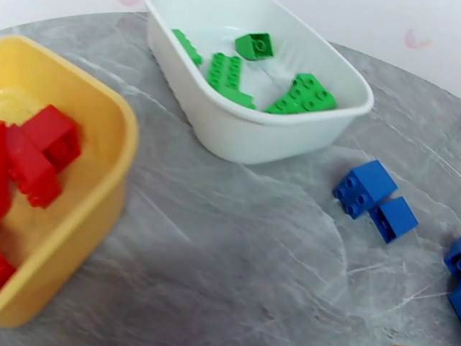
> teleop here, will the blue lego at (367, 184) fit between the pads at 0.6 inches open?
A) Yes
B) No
B)
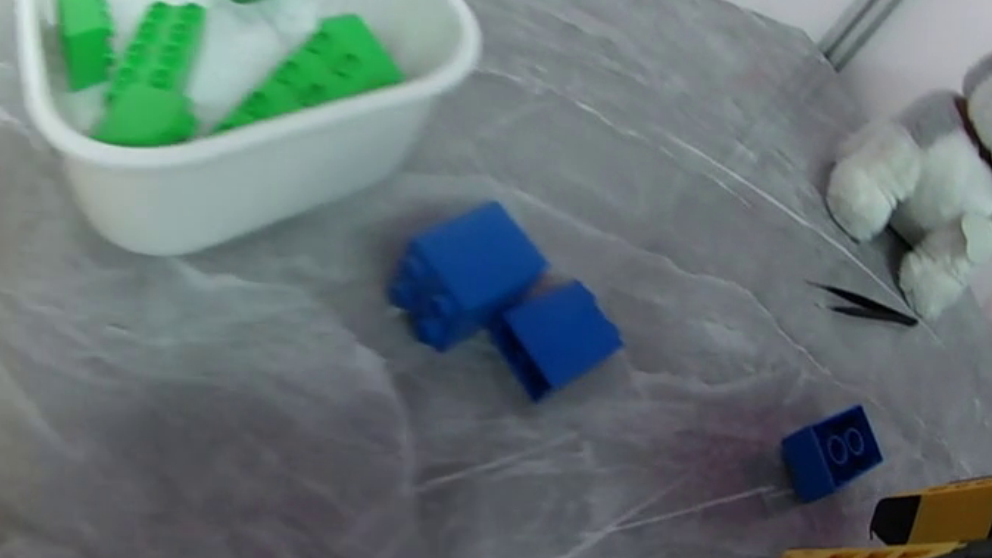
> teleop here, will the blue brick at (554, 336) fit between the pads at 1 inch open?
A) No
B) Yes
A)
